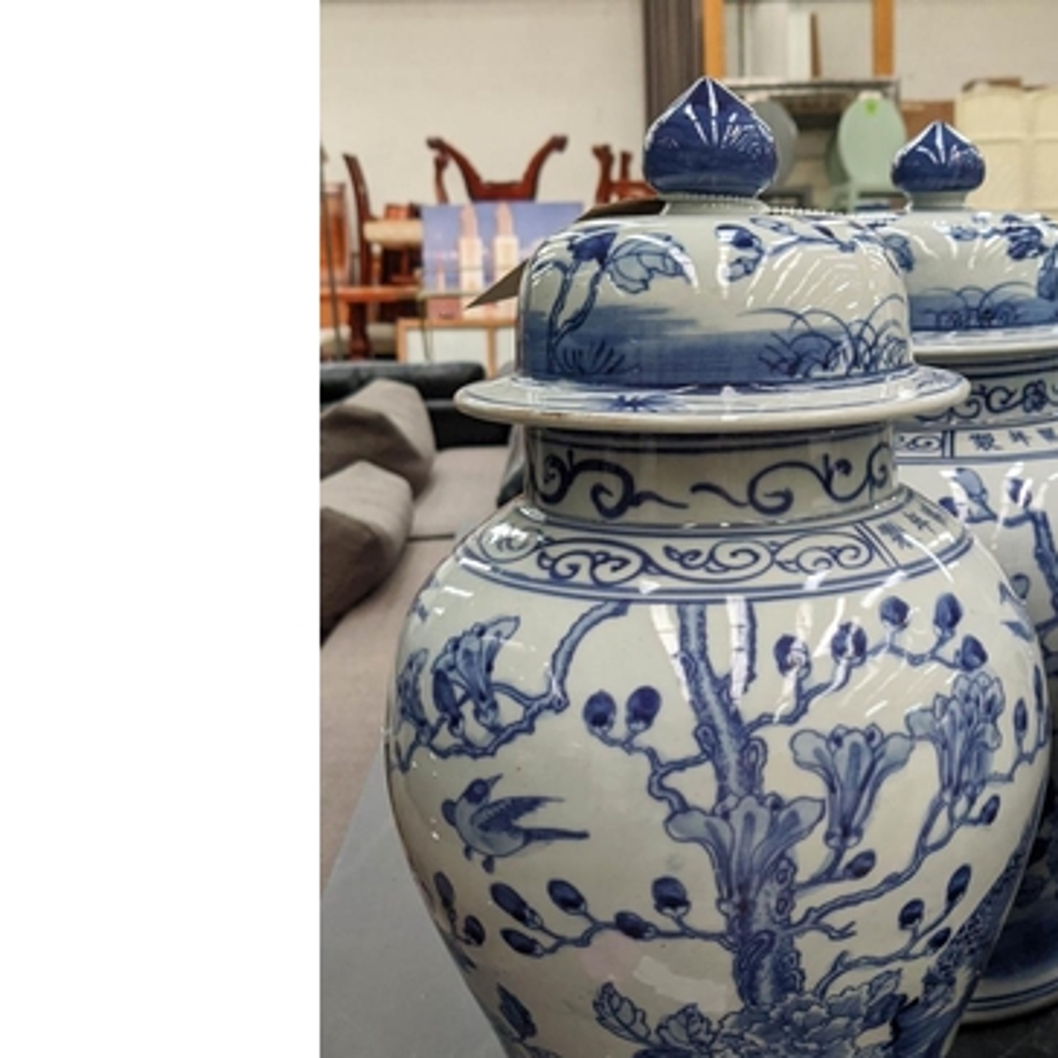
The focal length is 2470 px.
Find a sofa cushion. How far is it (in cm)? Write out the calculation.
Location: (358, 533)
Edge pixels: (326, 635), (376, 466)
Size in the image = √((376 − 326)² + (635 − 466)²) = 176 px
Physical size ≈ 18.1 cm
Distance from the camera = focal length × physical size / size in the image = 2470 × 18.1 / 176 = 254.0 cm
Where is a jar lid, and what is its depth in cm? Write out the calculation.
Location: (713, 306)
Edge pixels: (521, 306), (905, 300)
Size in the image = √((905 − 521)² + (306 − 300)²) = 384 px
Physical size ≈ 14.6 cm
Distance from the camera = focal length × physical size / size in the image = 2470 × 14.6 / 384 = 93.9 cm
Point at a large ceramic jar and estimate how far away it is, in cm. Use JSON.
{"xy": [719, 771], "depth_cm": 90.8}
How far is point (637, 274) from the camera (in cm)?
93.2
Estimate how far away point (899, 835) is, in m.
0.93
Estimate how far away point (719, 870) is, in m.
0.92
